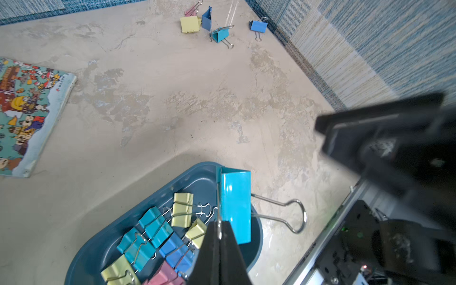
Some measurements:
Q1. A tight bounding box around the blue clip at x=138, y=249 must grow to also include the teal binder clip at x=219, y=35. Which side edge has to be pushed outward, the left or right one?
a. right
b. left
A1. a

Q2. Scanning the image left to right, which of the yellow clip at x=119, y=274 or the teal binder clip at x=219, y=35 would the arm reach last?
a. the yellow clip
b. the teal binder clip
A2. b

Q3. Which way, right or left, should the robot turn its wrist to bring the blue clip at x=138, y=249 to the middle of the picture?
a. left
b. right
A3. a

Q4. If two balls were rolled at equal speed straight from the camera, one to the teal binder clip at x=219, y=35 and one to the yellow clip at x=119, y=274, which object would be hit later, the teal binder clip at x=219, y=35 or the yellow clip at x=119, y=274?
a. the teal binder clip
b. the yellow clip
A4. a

